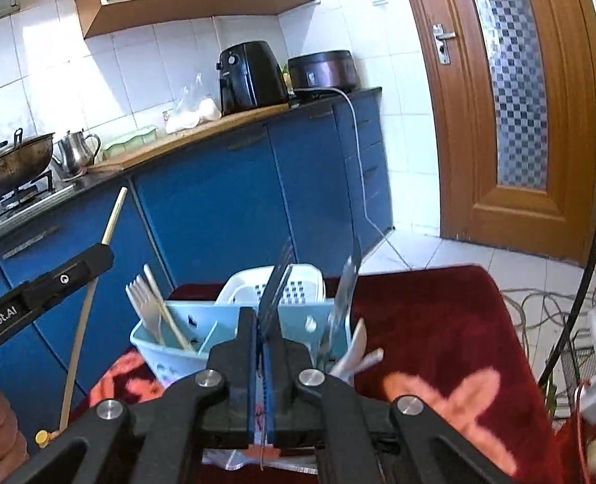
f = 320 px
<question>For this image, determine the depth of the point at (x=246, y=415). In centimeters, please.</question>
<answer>The point at (x=246, y=415) appears at a camera distance of 7 centimeters.</answer>
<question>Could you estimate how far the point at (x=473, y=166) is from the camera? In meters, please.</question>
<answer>The estimated depth of the point at (x=473, y=166) from the camera is 1.27 meters.</answer>
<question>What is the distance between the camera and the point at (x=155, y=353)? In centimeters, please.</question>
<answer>The point at (x=155, y=353) is at a depth of 25 centimeters.</answer>
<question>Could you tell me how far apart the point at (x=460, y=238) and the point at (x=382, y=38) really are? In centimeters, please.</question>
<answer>Measured in 3D, the distance from the point at (x=460, y=238) to the point at (x=382, y=38) is 104 centimeters.</answer>
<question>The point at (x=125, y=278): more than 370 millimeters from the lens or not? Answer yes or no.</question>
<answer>Yes.</answer>
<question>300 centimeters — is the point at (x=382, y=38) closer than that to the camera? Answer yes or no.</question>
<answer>Yes.</answer>
